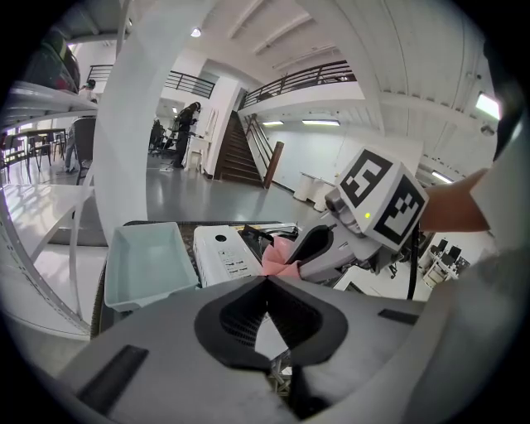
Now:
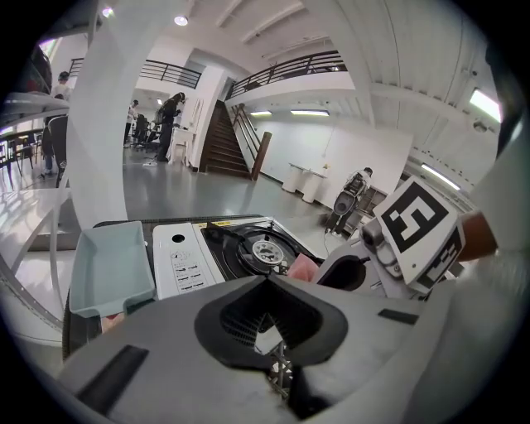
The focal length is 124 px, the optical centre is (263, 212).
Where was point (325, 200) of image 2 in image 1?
hidden
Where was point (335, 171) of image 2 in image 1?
hidden
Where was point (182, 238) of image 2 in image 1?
[224, 238]
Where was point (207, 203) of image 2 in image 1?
[220, 209]
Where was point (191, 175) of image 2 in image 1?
[206, 182]
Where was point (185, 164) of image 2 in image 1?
[200, 171]
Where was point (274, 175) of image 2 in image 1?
[286, 183]
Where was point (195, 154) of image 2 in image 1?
[210, 162]
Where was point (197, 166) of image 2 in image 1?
[212, 174]
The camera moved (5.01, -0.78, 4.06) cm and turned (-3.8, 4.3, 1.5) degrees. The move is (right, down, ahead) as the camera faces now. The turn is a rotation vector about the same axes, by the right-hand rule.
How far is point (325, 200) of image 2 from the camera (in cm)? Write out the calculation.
In image 1: hidden, so can't triangulate
Depth by eye ≈ 299.5 cm
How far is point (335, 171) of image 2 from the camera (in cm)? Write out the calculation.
In image 1: hidden, so can't triangulate
Depth by eye ≈ 275.5 cm
